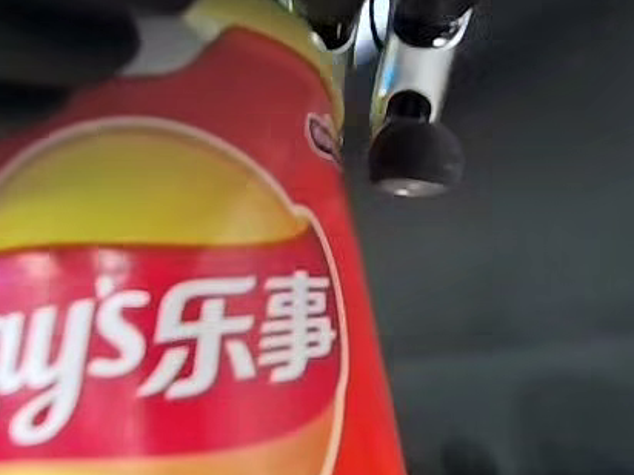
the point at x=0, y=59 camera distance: 5 centimetres.
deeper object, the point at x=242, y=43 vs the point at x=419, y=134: The point at x=419, y=134.
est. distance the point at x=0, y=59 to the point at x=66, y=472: 4 centimetres.
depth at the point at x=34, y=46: 5 centimetres.
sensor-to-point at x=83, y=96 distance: 6 centimetres.
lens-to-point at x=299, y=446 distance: 6 centimetres.
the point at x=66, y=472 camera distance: 5 centimetres.
